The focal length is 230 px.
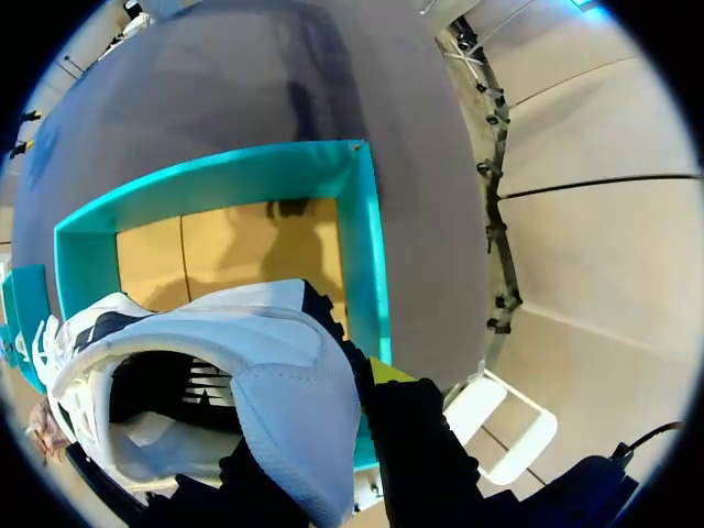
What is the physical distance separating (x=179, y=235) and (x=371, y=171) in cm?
26.1

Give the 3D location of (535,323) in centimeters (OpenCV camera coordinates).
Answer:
(109.4, 32.3, 103.0)

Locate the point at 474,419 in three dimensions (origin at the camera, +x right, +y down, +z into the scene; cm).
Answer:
(62.4, 75.5, 86.6)

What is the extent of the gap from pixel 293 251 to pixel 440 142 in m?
0.280

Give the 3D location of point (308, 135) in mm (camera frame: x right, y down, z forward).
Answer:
(-56, -180, 273)

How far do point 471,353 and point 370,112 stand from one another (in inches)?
16.83

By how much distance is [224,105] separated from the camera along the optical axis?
0.242 metres

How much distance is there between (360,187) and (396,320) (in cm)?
21.3

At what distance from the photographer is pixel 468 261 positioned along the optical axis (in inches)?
13.16

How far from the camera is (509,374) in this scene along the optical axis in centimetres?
106.0

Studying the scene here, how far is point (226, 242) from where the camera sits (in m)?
0.262

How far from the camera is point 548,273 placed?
878 mm

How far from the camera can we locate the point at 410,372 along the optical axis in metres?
0.331

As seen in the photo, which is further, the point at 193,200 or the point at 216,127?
the point at 216,127

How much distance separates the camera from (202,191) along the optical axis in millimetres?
183

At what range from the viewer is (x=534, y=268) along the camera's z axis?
982mm

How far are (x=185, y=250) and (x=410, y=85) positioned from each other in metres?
0.430

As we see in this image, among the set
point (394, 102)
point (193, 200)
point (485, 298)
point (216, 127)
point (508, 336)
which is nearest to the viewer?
point (193, 200)

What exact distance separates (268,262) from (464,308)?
0.301m

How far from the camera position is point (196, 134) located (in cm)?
23.9

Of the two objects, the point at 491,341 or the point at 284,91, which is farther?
the point at 491,341

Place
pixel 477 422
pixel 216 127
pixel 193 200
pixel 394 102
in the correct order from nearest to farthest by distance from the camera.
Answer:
pixel 193 200 < pixel 216 127 < pixel 394 102 < pixel 477 422
